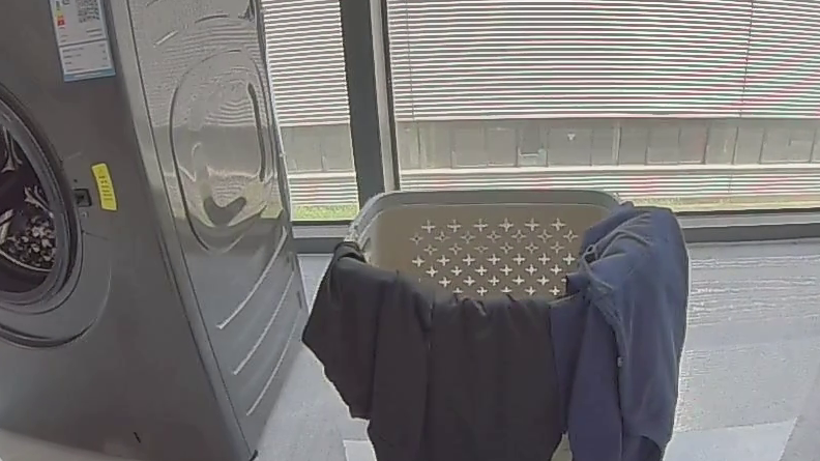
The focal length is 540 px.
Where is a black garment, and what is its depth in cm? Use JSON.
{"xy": [451, 383], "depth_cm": 60.4}
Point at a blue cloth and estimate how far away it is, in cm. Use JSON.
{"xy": [617, 322], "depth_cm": 54.9}
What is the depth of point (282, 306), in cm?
91.0
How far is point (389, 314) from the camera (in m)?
0.582
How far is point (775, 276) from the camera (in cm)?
120.0
